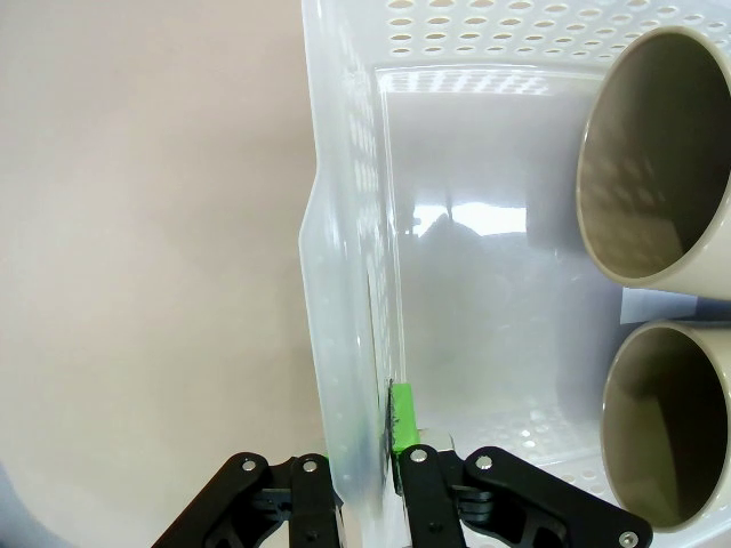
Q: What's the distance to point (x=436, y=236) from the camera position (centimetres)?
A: Roughly 17.1cm.
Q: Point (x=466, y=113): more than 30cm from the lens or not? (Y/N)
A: N.
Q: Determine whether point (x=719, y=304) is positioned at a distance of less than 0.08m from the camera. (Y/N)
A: N.
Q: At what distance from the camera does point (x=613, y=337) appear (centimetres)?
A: Roughly 17.5cm.
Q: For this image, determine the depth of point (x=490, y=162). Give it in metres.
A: Roughly 0.161m.
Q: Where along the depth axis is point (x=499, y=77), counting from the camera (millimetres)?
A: Roughly 146mm.
